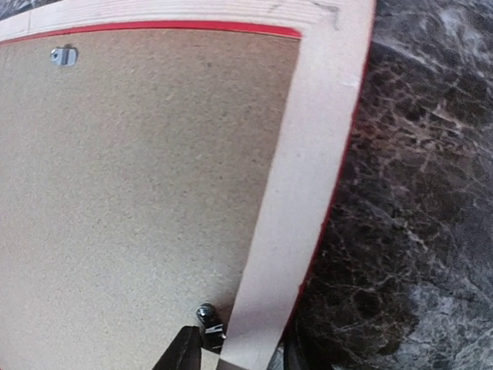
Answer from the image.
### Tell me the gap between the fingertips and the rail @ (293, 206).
5.2 centimetres.

